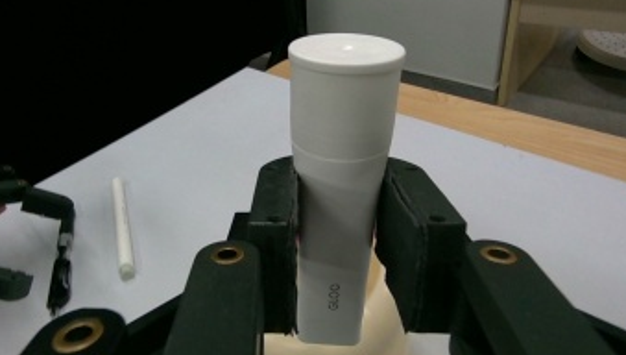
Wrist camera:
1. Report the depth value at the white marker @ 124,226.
379 mm
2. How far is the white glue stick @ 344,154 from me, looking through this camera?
83 mm
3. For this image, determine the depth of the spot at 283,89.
559 mm
